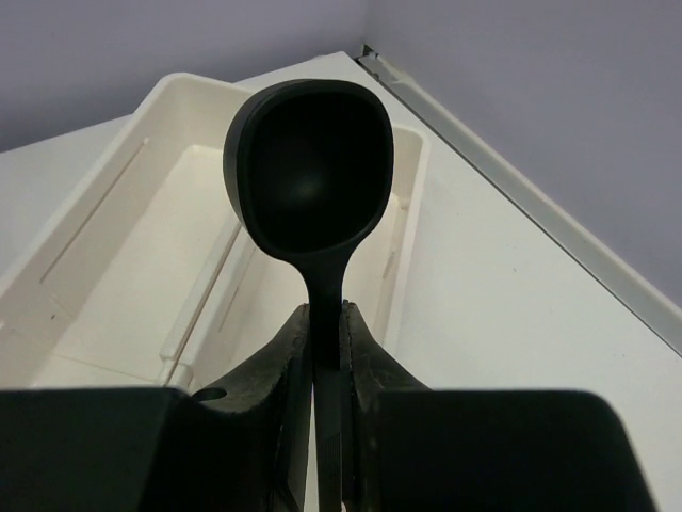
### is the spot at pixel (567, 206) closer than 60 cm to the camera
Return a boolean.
true

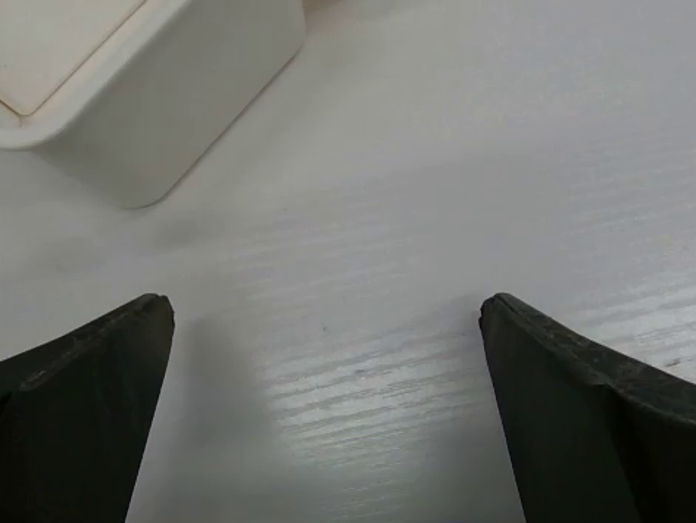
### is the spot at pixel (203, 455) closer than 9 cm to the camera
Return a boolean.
false

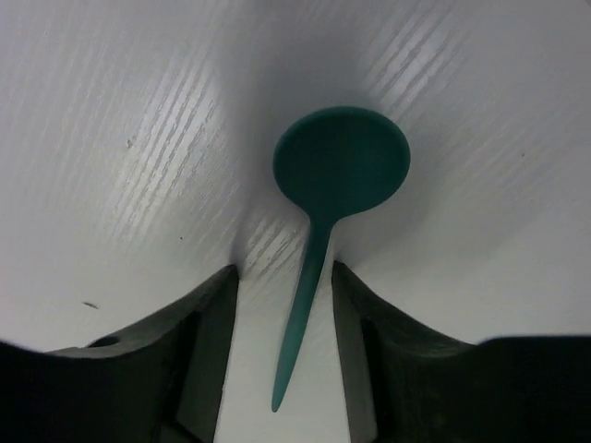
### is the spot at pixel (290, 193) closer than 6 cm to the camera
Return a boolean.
false

